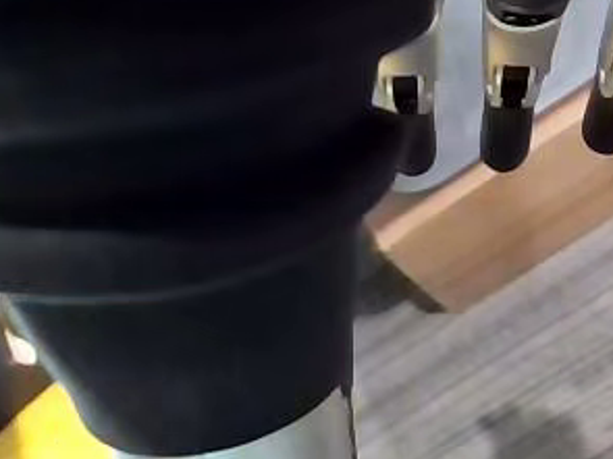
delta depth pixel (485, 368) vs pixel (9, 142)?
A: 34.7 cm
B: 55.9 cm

B

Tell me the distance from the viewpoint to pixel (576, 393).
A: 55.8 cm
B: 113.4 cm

A

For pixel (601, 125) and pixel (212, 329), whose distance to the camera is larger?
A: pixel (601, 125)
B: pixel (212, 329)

A

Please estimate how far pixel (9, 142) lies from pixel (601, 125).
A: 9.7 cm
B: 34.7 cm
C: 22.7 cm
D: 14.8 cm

D

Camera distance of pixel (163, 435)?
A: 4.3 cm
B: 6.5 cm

B

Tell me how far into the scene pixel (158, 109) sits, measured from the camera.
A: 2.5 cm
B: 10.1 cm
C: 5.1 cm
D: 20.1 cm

C

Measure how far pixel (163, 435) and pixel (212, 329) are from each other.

1.4 cm

